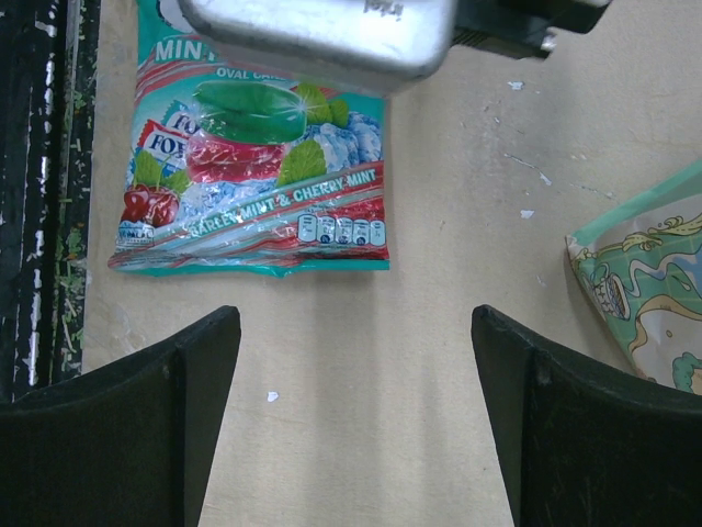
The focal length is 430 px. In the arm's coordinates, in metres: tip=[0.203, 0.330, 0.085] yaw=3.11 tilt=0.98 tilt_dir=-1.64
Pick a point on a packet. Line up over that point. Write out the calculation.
Packet: pixel (257, 167)
Spot straight below the gripper: (349, 311)
Error right in the image ~ -0.042 m
Error up in the image ~ 0.066 m
Image right, in the arm's axes = (cos(yaw), sin(yaw)) = (cos(3.11), sin(3.11)) = (-1.000, 0.032)
Image up, in the arm's axes = (-sin(yaw), cos(yaw)) = (-0.032, -1.000)
Move = error right * image right + error up * image up = -0.042 * (-1.000, 0.032) + 0.066 * (-0.032, -1.000) = (0.040, -0.067) m
New position = tip + move = (0.203, 0.330) + (0.040, -0.067) = (0.243, 0.263) m
Distance to move = sqrt(0.040**2 + (-0.067)**2) = 0.078 m
Lined up before the move (within 0.02 m)? 0.078 >= 0.02, so no
